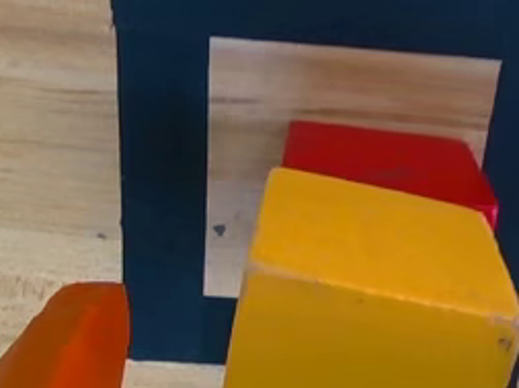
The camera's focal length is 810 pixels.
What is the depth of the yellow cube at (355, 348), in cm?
11.1
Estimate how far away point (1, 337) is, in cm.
20.4
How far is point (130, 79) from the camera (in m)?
0.17
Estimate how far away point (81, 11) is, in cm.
16.9
